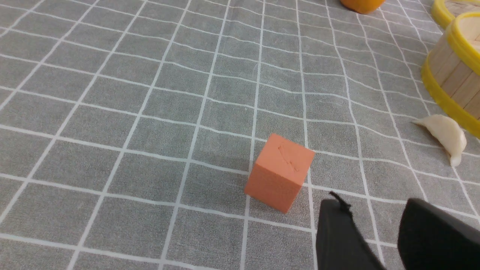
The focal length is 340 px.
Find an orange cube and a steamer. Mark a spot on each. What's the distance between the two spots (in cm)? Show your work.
Orange cube: at (281, 173), depth ≈ 22.2 cm
Steamer: at (455, 71), depth ≈ 37.8 cm
Gap in the image plane ≈ 23.4 cm
Depth gap = 37.8 − 22.2 = 15.6 cm
Distance = √(gap in the image plane² + depth gap²) = √(23.4² + 15.6²) = 28.1 cm
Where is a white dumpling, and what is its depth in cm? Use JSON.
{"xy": [446, 135], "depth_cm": 34.1}
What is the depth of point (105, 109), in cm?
28.0
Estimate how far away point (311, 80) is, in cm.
37.7
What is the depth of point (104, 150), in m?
0.252
